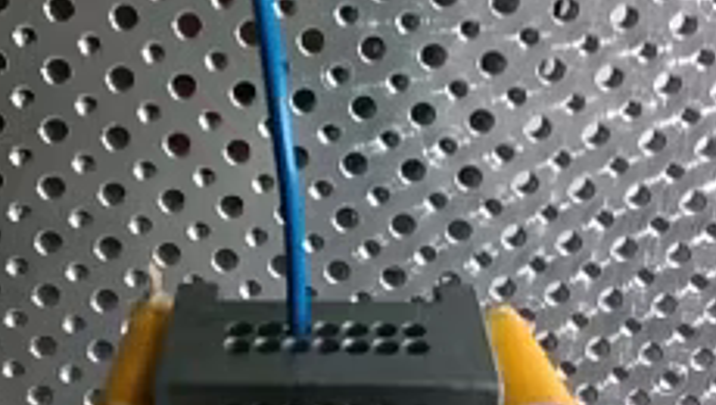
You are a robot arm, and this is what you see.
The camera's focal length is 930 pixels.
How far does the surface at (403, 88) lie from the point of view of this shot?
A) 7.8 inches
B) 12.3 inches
B) 12.3 inches

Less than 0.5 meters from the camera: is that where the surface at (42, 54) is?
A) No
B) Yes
B) Yes

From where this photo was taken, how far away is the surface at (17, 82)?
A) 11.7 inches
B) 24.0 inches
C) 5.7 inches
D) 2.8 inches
A) 11.7 inches

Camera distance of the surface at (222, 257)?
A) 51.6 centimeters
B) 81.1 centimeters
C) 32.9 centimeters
C) 32.9 centimeters

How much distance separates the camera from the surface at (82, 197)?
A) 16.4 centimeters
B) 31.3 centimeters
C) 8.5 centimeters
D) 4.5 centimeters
B) 31.3 centimeters

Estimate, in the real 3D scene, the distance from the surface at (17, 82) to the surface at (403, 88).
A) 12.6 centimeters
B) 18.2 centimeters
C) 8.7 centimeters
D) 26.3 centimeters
A) 12.6 centimeters

